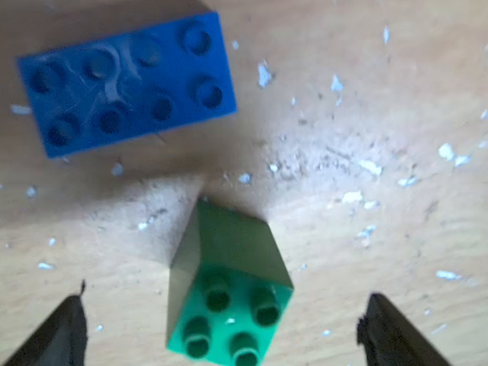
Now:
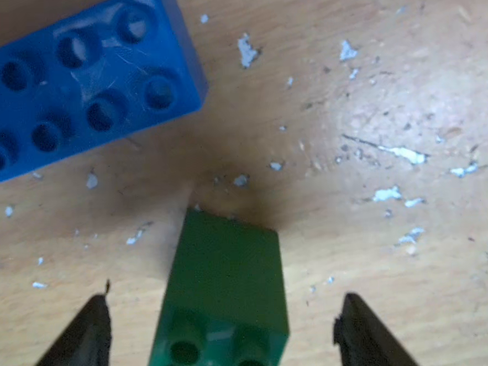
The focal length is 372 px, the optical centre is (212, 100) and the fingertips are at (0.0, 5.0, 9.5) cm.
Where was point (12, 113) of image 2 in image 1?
[84, 97]
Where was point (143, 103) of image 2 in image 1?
[196, 101]
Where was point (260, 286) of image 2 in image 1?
[267, 254]
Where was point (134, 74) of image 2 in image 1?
[191, 78]
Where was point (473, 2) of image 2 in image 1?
[421, 61]
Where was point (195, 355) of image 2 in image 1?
[226, 302]
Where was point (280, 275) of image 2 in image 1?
[278, 252]
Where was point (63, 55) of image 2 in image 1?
[136, 56]
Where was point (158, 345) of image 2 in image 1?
[193, 295]
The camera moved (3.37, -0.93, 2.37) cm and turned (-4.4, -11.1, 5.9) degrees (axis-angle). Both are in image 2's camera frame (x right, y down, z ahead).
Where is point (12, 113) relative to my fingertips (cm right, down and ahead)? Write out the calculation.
Match in image 1: (84, 97)
Lens distortion: small
Without the rotation = (84, 97) rotated by (4.4, 11.1, -5.9) degrees = (159, 78)
Parallax in x = 159 - 12 = 147 px
Pixels from centre = 159 - 212 = -53 px
Depth = (focal length · move right - pixels from centre · move ahead) / parallax = (372 · 3.37 - (-53) · 2.37) / 147 = (1253.64 - (-125.61)) / 147 = 1379.25 / 147 = 9.4 cm
Right of the camera = (x - centre x) · depth / focal length = (12 - 212) · 9.4 / 372 = -5.1 cm
Down from the camera = (y - centre y) · depth / focal length = (113 - 100) · 9.4 / 372 = 0.3 cm
From the fingertips = (right, down, depth) - fingertips = (-5.1, 0.3, 9.4) - (0.0, 5.0, 9.5) = (-5.1, -4.7, -0.1) cm
Between the fingers? no
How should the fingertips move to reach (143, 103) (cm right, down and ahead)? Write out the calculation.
Match in image 1: (196, 101)
Lens distortion: small
Without the rotation = (196, 101) rotated by (4.4, 11.1, -5.9) degrees = (267, 70)
Parallax in x = 267 - 143 = 124 px
Pixels from centre = 267 - 212 = 55 px
Depth = (focal length · move right - pixels from centre · move ahead) / parallax = (372 · 3.37 - 55 · 2.37) / 124 = (1253.64 - 130.35) / 124 = 1123.29 / 124 = 9.1 cm
Right of the camera = (x - centre x) · depth / focal length = (143 - 212) · 9.1 / 372 = -1.7 cm
Down from the camera = (y - centre y) · depth / focal length = (103 - 100) · 9.1 / 372 = 0.1 cm
From the fingertips = (right, down, depth) - fingertips = (-1.7, 0.1, 9.1) - (0.0, 5.0, 9.5) = (-1.7, -4.9, -0.4) cm
Between the fingers? no
